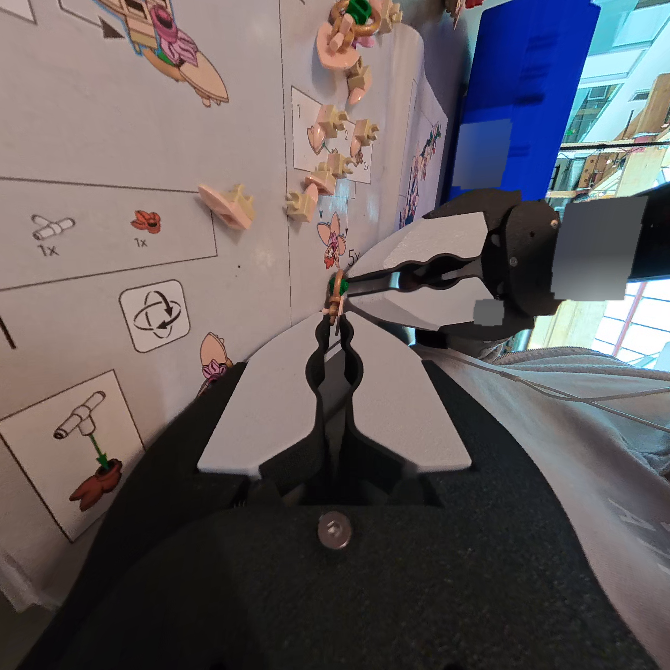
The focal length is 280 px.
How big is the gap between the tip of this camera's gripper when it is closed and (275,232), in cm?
5.5

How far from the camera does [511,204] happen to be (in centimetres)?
17.1

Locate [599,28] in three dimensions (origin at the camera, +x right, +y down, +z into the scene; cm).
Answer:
(382.3, -442.9, 406.6)

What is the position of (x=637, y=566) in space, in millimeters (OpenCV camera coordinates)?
(170, 131, 158)

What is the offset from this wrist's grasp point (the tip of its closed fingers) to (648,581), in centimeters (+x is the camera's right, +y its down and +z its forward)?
(17.1, 14.3, 0.9)

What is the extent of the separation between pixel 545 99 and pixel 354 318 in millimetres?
348

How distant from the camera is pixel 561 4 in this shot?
263 mm

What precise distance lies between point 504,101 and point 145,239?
396mm

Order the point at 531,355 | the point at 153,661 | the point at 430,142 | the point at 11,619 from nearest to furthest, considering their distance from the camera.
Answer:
the point at 153,661
the point at 11,619
the point at 430,142
the point at 531,355

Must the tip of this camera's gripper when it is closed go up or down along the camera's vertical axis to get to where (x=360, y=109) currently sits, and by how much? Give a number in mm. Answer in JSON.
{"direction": "up", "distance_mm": 102}

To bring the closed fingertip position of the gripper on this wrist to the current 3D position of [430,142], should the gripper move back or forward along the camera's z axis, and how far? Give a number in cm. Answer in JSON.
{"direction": "forward", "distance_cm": 12.0}

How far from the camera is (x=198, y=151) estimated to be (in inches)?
2.84

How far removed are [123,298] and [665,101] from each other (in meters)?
7.130

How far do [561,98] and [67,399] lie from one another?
433 mm

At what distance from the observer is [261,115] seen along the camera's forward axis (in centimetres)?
8.7

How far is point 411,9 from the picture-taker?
6.57 inches

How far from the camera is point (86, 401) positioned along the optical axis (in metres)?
0.062

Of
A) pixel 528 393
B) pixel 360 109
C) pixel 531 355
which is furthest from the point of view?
pixel 531 355

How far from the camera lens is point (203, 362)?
0.087 m

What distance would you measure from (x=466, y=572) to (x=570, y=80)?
41.8 cm

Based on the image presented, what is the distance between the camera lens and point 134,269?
0.065 metres

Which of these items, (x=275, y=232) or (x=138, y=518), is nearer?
(x=138, y=518)

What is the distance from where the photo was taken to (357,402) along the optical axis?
80 mm

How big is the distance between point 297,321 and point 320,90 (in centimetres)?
9.2

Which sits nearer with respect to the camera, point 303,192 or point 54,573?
point 54,573

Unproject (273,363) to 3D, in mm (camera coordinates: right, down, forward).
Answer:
(-21, 9, 95)

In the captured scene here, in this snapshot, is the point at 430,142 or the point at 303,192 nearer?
the point at 303,192
